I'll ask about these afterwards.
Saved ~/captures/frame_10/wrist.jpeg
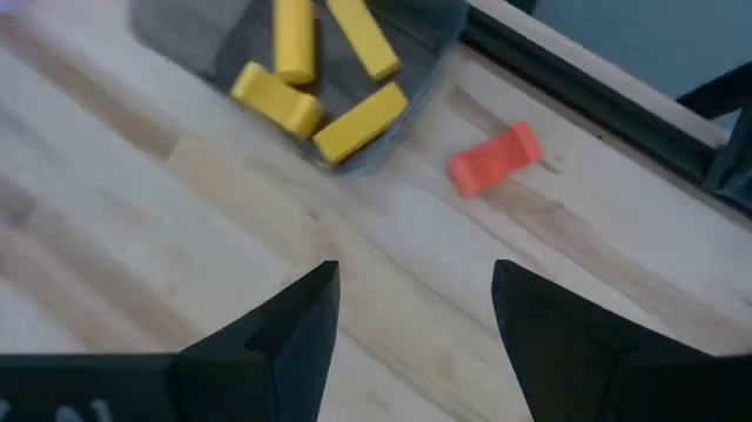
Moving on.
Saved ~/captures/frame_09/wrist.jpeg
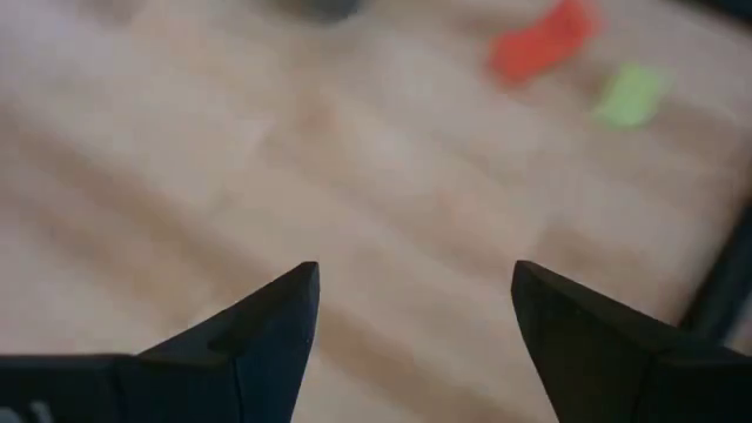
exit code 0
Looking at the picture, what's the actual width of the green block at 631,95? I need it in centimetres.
4.1 cm.
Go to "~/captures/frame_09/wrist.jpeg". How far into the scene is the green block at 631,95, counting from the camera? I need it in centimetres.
26.9 cm.
